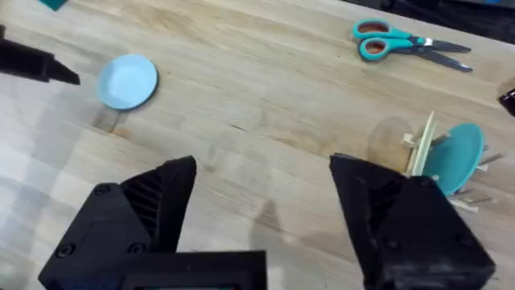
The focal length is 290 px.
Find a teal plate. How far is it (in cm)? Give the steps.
Position in the image: (127, 80)
Endpoints: (98, 82), (157, 82)
Apparent size = 157 - 98 = 59 px
True size ≈ 11.5 cm
Distance = focal length × true size / apparent size = 290 × 11.5 / 59 = 56.5 cm
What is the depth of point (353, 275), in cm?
42.8
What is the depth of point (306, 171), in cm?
48.0
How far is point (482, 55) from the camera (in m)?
0.52
